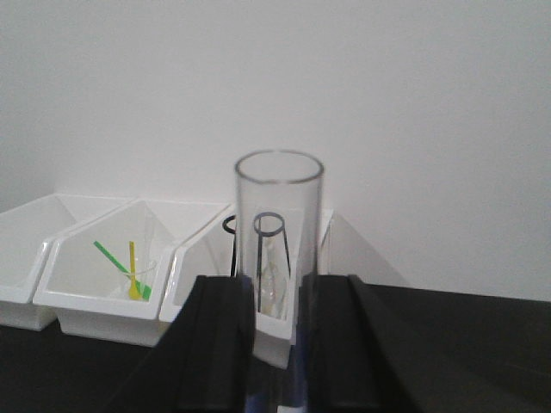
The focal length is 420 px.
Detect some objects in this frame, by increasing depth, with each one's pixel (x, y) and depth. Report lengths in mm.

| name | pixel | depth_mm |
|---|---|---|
| white plastic bin | [208, 253] | 537 |
| white plastic bin | [87, 293] | 551 |
| yellow plastic spoon | [133, 292] | 560 |
| white plastic bin | [28, 231] | 658 |

